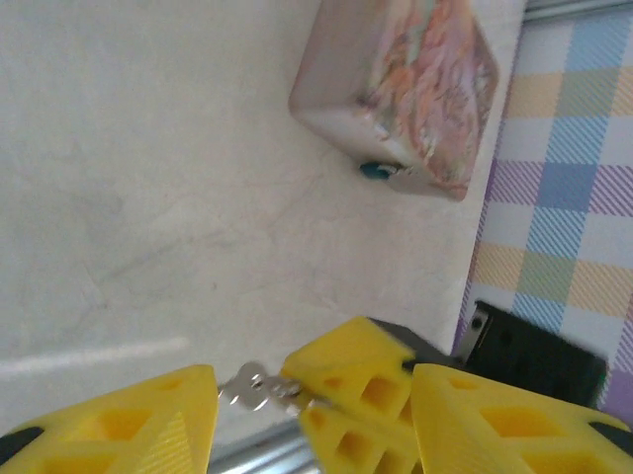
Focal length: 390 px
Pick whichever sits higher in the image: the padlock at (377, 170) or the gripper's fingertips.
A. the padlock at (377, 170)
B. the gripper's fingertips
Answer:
A. the padlock at (377, 170)
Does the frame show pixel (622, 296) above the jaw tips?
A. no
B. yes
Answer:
B. yes
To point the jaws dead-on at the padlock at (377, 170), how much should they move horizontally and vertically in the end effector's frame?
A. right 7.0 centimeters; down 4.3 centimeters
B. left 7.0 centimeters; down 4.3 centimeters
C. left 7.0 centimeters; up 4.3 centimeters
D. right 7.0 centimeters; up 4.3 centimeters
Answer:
A. right 7.0 centimeters; down 4.3 centimeters
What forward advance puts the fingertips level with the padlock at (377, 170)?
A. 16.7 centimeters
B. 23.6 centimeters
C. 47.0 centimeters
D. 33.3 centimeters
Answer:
D. 33.3 centimeters
